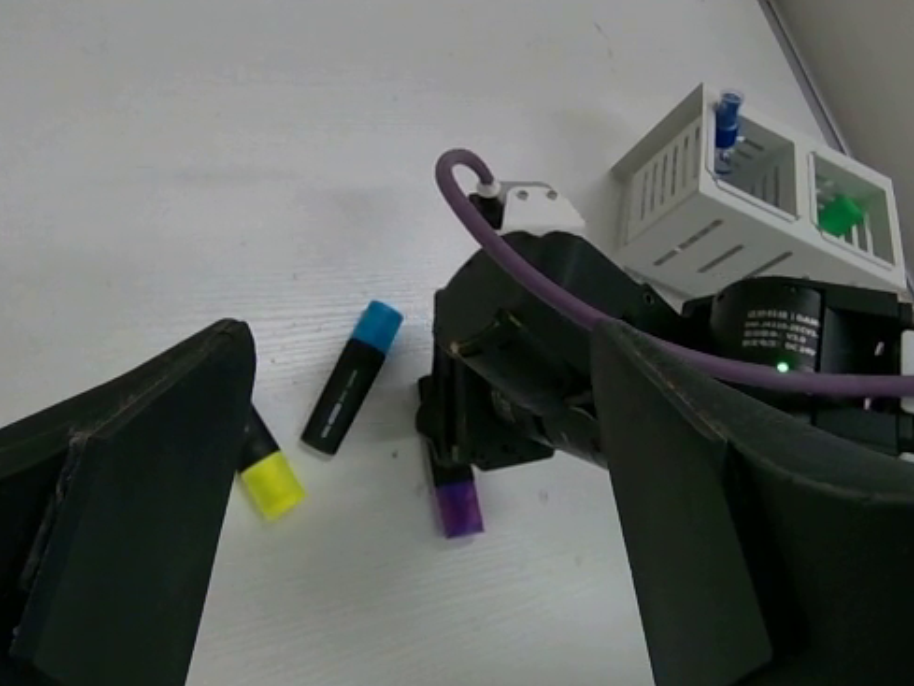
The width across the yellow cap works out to 26 mm.
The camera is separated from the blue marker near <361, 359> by 472 mm.
